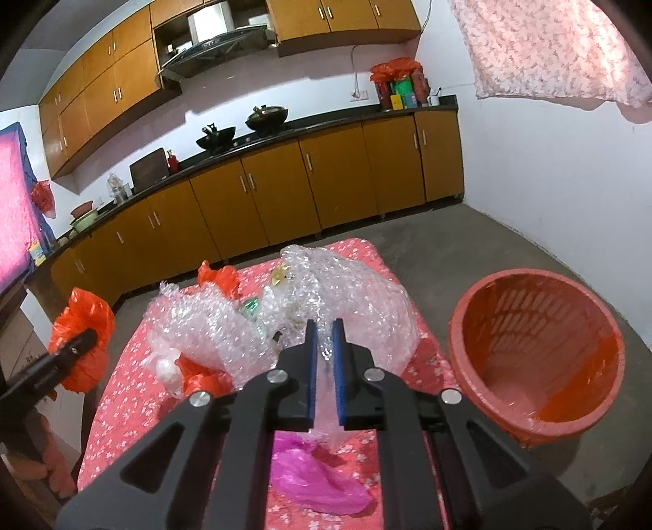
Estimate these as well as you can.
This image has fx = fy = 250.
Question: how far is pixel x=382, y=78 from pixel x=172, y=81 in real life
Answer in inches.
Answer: About 67in apart.

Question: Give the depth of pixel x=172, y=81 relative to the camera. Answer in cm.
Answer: It's 131cm away.

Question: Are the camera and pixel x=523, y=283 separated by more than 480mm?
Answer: No

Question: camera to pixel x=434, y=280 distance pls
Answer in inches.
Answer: It's roughly 44in from the lens.

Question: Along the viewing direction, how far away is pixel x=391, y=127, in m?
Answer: Close to 1.42m.

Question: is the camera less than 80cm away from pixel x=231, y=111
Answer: No

